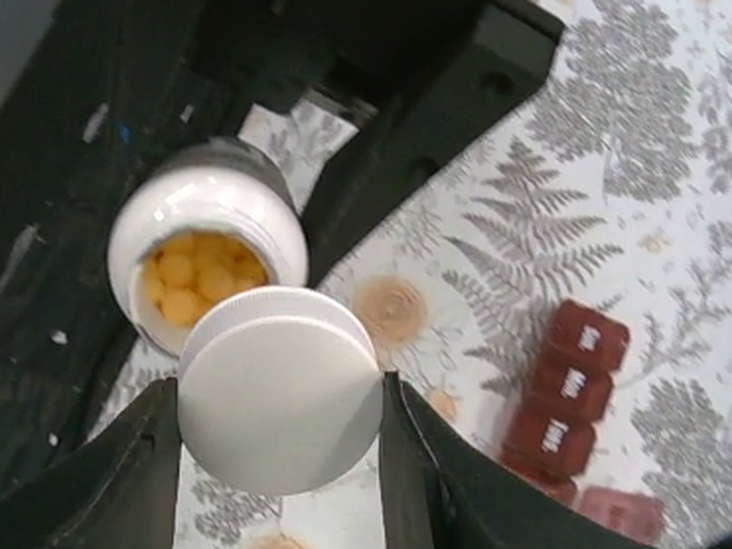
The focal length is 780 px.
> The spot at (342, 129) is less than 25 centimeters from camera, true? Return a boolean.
false
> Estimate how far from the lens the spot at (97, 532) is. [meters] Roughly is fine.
0.08
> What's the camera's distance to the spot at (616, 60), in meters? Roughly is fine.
0.50
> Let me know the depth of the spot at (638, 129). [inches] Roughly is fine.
19
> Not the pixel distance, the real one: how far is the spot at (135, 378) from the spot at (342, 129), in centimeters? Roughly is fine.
18
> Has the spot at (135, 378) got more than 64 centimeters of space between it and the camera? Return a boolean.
false
